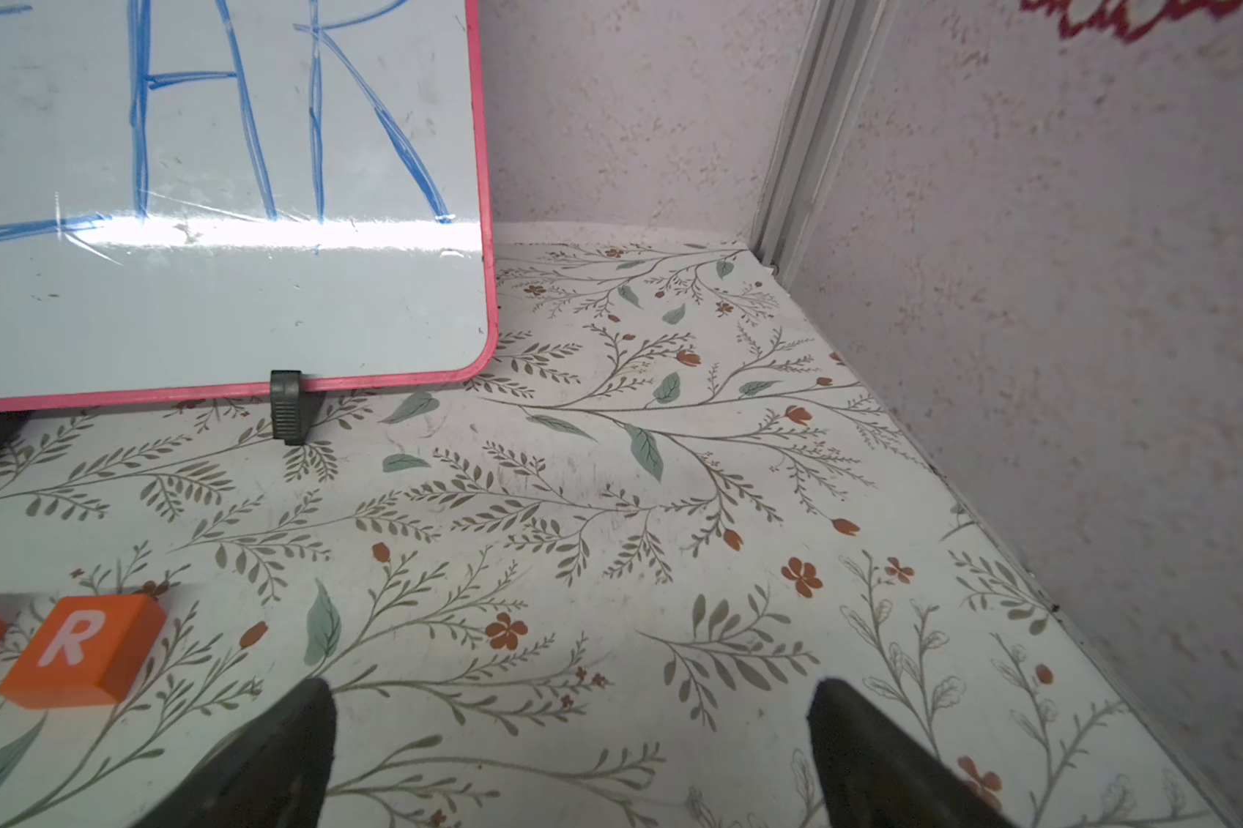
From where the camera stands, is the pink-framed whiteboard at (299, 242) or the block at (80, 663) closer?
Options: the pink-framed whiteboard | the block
the block
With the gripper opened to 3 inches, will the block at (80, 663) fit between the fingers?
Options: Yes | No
Yes
